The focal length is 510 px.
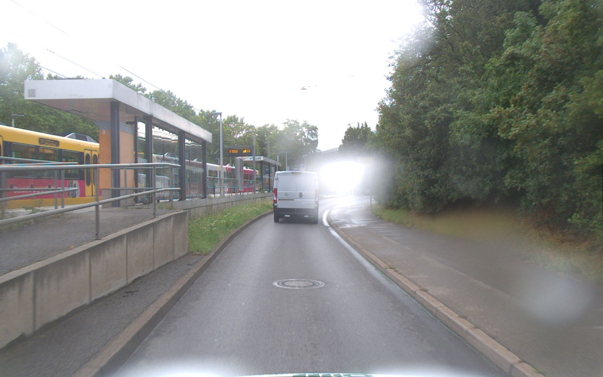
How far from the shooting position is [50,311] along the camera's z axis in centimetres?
482

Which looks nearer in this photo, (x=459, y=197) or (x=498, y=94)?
(x=498, y=94)

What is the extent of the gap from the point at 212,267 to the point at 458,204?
36.4 feet

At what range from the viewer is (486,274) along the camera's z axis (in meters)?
8.03

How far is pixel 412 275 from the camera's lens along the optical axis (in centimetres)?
822

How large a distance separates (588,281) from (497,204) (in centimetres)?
922

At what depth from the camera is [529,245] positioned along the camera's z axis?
10.6m

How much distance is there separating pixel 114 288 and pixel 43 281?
67.8 inches

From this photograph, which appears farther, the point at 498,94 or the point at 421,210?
the point at 421,210

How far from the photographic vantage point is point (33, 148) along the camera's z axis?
18304 mm

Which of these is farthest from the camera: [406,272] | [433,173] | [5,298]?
[433,173]

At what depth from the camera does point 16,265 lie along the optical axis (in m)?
4.80

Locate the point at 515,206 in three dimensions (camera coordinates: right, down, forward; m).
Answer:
(6.33, 0.61, 15.34)

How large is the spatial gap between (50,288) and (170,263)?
14.0 feet

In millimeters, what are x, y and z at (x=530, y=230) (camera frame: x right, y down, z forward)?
(5755, 1108, 13007)

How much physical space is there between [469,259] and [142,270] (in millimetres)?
5924

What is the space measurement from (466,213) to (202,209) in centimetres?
997

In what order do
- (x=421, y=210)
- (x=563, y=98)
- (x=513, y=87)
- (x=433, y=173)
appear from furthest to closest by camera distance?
(x=421, y=210)
(x=433, y=173)
(x=513, y=87)
(x=563, y=98)

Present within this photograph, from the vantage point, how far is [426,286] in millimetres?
7259

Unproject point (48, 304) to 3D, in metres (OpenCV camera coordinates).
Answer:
(-2.43, 1.07, 4.79)

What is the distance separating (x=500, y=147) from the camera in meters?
12.8

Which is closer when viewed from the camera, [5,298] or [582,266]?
[5,298]

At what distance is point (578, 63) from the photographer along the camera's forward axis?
10595mm
